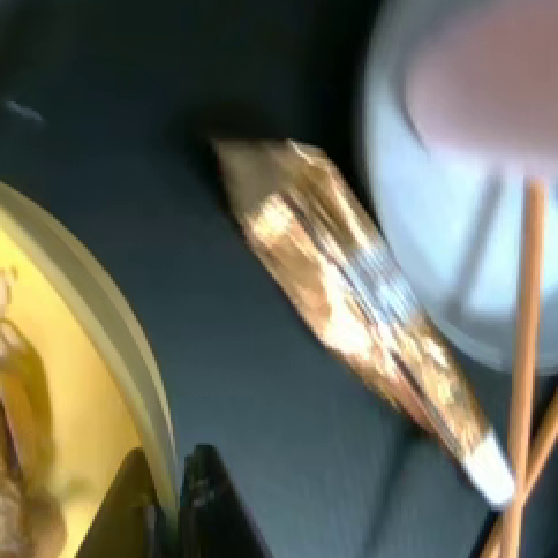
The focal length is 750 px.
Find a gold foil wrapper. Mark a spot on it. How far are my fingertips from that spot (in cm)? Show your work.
Where the fingertips would meet: pixel (172, 488), depth ≈ 9.5 cm
Gold foil wrapper: pixel (314, 240), depth ≈ 25.3 cm
Ahead = object depth − fingertip depth = 25.3 − 9.5 = 15.8 cm
Right of the fingertips ≈ 4.6 cm
Down from the fingertips ≈ -2.8 cm
Straight-line distance = √(ahead² + right² + down²) = √(15.8² + 4.6² + (-2.8)²) = 16.7 cm
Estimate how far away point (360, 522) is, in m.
0.296
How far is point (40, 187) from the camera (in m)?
0.238
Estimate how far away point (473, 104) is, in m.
0.247
